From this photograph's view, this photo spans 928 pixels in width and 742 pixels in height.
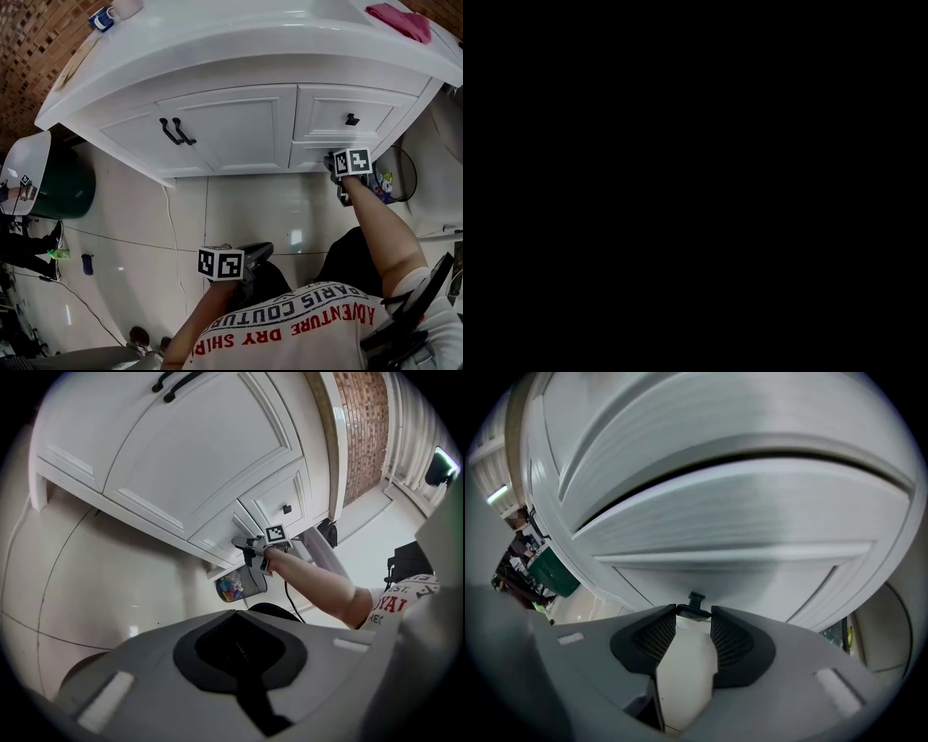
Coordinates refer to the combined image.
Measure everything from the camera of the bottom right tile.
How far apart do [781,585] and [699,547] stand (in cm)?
7.2

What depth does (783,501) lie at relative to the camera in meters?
0.035

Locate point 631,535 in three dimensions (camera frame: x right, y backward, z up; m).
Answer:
(-0.052, -0.079, 0.015)

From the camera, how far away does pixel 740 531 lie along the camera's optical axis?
5.0cm

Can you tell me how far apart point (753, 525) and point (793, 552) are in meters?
0.030

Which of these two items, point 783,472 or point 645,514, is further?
point 645,514

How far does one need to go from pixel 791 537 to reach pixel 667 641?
0.422ft

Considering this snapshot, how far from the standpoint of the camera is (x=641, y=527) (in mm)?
63

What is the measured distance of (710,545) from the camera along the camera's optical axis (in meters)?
0.061

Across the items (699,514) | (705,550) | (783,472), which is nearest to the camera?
(783,472)

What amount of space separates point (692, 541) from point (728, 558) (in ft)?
0.075

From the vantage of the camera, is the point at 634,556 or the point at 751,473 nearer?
the point at 751,473

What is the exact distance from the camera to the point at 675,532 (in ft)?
0.198

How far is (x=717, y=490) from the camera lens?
0.040 metres

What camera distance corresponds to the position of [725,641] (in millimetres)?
74

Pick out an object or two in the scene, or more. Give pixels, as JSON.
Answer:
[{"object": "small black knob", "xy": [695, 602]}]

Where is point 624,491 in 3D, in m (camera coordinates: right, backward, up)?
(-0.041, -0.051, 0.036)

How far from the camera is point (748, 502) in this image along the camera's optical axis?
0.040 meters
